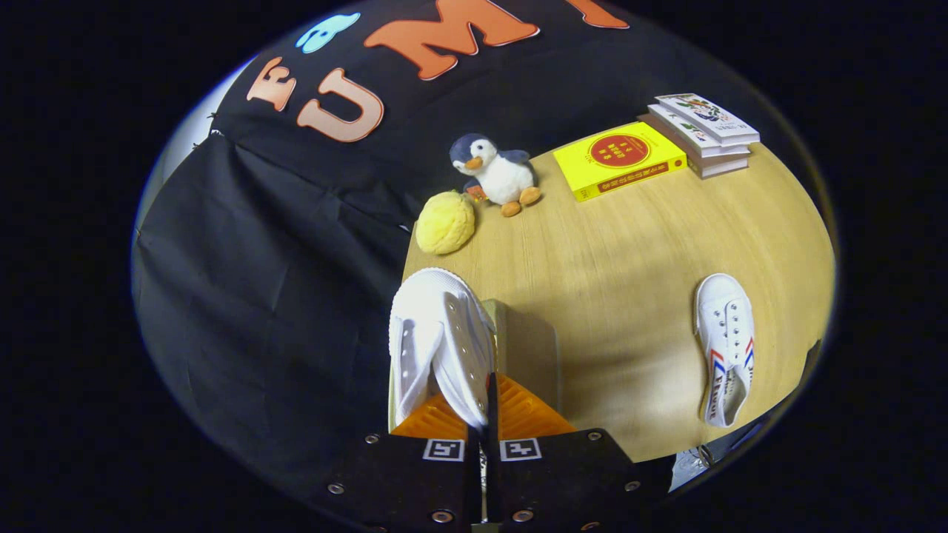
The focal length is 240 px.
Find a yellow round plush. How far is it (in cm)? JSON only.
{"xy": [444, 222], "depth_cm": 52.1}
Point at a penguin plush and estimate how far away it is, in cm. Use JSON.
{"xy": [495, 174], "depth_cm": 46.4}
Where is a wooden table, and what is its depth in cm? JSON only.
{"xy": [607, 281], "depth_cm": 34.3}
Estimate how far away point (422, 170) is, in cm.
76.4
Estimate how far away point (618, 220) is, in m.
0.371
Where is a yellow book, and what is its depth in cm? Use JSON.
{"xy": [618, 158], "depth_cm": 37.1}
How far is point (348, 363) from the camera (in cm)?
77.5
